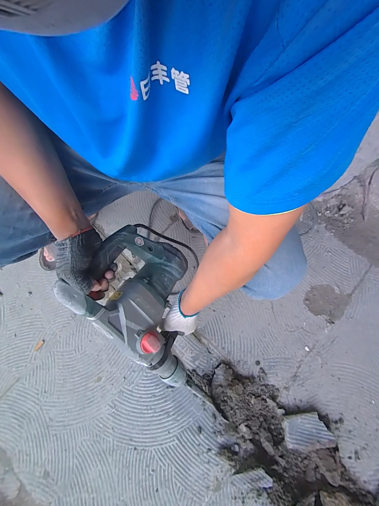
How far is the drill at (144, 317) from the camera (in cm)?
49.1
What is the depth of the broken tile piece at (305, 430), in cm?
56.4
